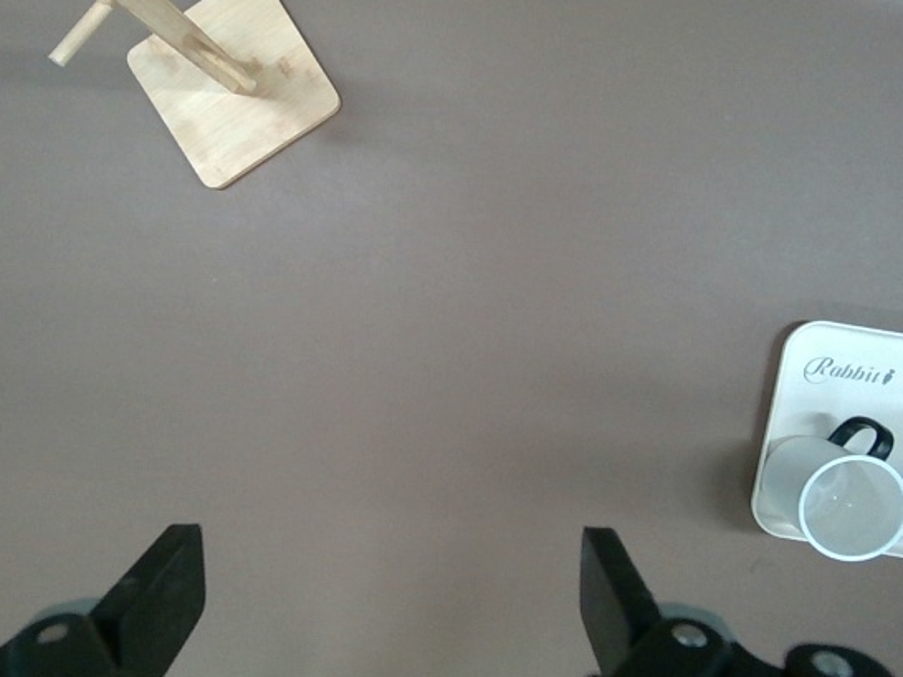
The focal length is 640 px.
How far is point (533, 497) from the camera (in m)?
0.659
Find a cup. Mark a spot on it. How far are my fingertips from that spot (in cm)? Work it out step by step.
Where the fingertips would meet: pixel (391, 562), depth ≈ 16.4 cm
Cup: pixel (847, 502), depth ≈ 62.9 cm
Forward = object depth - fingertip depth = 62.9 - 16.4 = 46.5 cm
Right of the fingertips ≈ 42.2 cm
Down from the fingertips ≈ 11.8 cm
Total distance = √(forward² + right² + down²) = √(46.5² + 42.2² + 11.8²) = 63.9 cm
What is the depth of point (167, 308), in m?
0.660
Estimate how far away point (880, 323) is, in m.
0.631
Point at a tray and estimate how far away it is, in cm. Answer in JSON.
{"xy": [840, 371], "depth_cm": 63.4}
